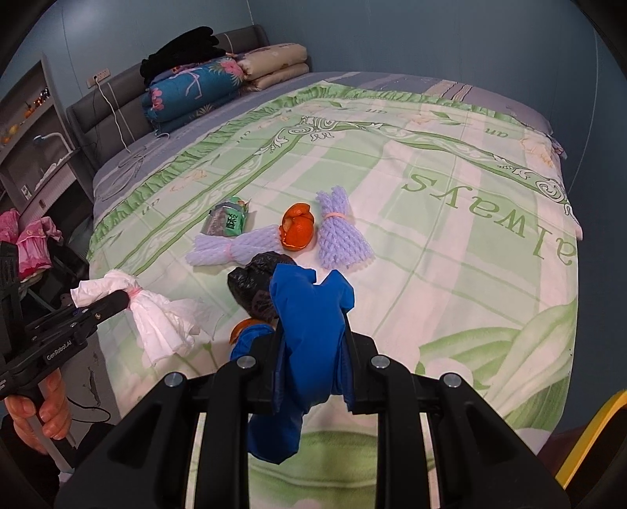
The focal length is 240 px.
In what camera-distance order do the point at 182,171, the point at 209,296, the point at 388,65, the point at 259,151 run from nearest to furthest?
1. the point at 209,296
2. the point at 259,151
3. the point at 182,171
4. the point at 388,65

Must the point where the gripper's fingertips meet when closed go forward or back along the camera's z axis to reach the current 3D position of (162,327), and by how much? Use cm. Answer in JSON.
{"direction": "forward", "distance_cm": 3.3}

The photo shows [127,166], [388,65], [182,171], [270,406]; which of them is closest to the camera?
[270,406]

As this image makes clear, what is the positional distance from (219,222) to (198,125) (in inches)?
39.49

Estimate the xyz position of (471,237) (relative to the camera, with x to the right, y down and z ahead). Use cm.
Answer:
(21.5, -2.3, 27.6)

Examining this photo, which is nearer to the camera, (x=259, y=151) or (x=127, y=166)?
(x=259, y=151)

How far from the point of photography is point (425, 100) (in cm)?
60.1

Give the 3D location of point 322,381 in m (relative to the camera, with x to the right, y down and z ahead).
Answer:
(0.004, 0.053, 0.091)

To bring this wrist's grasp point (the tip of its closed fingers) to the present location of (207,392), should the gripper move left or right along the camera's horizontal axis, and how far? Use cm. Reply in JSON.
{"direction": "left", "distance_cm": 3.6}

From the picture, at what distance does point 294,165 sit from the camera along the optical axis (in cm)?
48.3

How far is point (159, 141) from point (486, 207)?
149.4 centimetres

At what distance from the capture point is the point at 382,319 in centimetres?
23.9

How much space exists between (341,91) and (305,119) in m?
0.305

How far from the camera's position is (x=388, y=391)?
0.061 m

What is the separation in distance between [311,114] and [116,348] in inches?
31.32

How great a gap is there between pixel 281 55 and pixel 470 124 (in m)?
1.508

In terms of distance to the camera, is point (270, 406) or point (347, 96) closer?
point (270, 406)

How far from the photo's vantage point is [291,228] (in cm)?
30.9

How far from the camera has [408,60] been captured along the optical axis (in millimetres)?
1068

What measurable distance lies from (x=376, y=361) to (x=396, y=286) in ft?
0.657

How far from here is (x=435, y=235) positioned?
0.294 m

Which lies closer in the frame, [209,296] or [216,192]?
[209,296]

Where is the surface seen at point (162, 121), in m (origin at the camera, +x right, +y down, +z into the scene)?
(-0.889, -0.781, 1.054)

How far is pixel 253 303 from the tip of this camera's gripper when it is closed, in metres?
0.106

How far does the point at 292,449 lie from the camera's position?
79 mm

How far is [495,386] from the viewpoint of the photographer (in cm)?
15.7

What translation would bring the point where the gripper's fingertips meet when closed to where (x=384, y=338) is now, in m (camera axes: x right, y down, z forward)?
(0.070, 0.048, 0.095)
